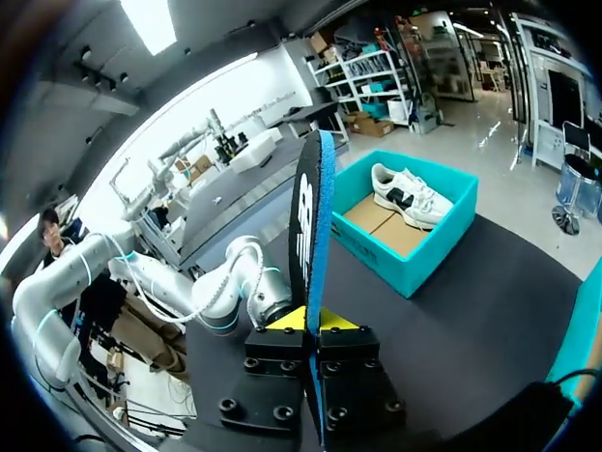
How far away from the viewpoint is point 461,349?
22.9 cm

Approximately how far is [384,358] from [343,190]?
49.4 centimetres

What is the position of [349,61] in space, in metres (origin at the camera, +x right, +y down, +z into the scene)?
(0.774, -2.883, 2.595)

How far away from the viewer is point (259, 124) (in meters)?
3.406

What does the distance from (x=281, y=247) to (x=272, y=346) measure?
0.629m

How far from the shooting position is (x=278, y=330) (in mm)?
85

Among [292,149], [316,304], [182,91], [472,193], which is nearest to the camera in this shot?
[316,304]

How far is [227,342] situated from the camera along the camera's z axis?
0.497 meters

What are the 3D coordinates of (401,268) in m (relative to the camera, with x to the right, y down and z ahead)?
(0.171, 0.071, 0.311)

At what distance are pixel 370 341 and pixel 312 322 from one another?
0.097 feet

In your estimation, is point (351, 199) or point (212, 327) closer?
point (212, 327)

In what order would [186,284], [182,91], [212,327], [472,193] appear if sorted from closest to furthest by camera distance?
1. [472,193]
2. [212,327]
3. [186,284]
4. [182,91]

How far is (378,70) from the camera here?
2.337m

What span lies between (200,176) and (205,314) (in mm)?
4149

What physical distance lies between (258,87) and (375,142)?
9.171 ft

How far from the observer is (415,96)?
7.362 feet

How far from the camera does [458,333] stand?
254 mm

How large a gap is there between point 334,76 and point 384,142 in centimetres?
216.2

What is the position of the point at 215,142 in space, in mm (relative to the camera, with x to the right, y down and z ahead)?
(-1789, -1742, 3723)

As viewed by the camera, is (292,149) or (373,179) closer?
(373,179)

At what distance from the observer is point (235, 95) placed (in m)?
3.488

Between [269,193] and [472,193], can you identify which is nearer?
[472,193]

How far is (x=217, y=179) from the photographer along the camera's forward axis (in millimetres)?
2210
